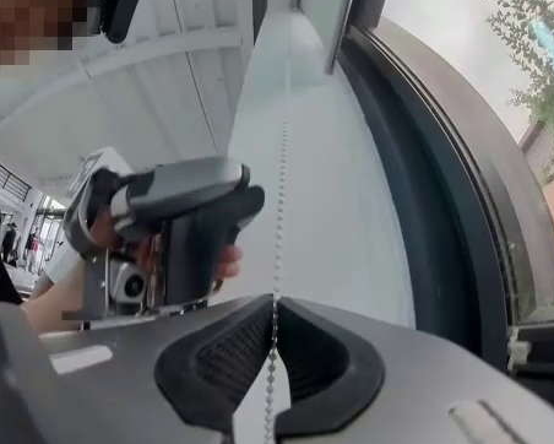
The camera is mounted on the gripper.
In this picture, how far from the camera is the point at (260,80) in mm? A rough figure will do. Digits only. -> 309
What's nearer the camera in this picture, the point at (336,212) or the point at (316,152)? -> point at (336,212)
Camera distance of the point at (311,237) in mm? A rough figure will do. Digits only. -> 204
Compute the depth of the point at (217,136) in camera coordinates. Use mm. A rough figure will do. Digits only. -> 2036
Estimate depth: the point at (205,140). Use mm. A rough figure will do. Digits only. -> 2079
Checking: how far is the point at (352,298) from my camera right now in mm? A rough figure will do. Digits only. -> 181
